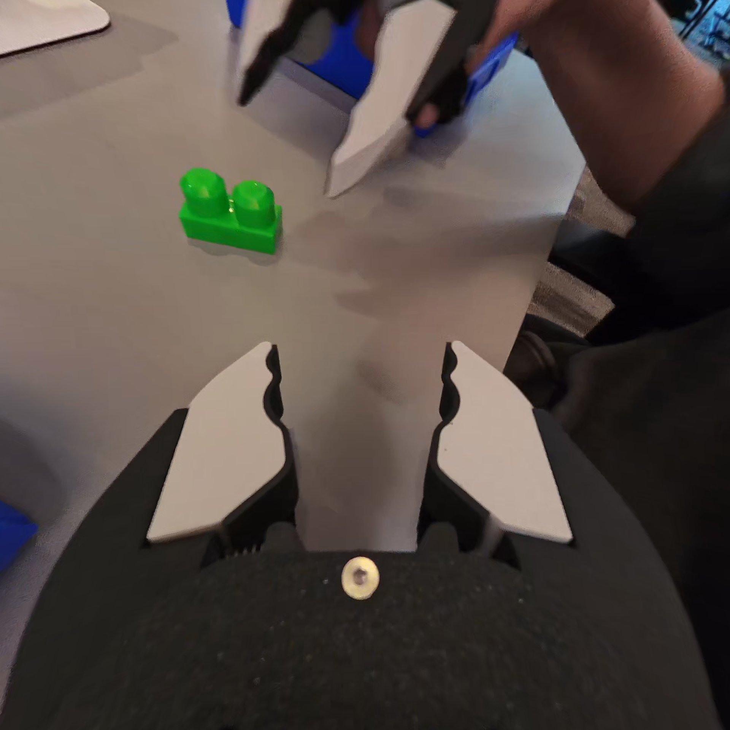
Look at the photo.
Along the camera's viewing axis, point [299, 90] is 13 inches out.
Point [729, 437] is at a depth of 8 inches.
From the camera, point [155, 203] is more distant than point [607, 493] by 6 inches.
Measured point to point, point [549, 310] and point [607, 493] are 57 inches apart.
Looking through the camera, point [257, 384] is about 4 inches away.
